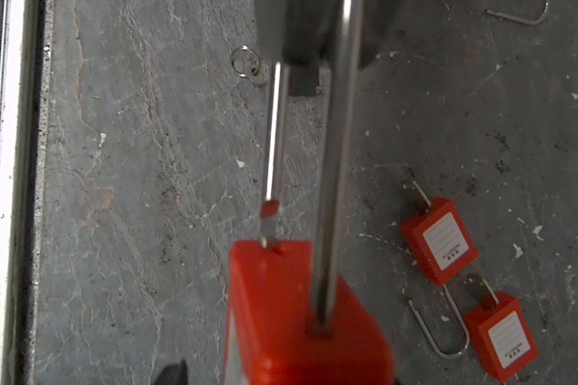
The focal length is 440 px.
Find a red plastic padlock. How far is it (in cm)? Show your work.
Location: (505, 344)
Endpoints: (473, 345), (526, 323)
Size in pixels = √((526 − 473)² + (345 − 323)²) = 57 px
True size ≈ 4.3 cm
Distance = focal length × true size / size in pixels = 440 × 4.3 / 57 = 33.2 cm
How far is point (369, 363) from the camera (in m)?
0.062
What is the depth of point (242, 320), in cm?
7.4
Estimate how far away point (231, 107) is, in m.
0.305
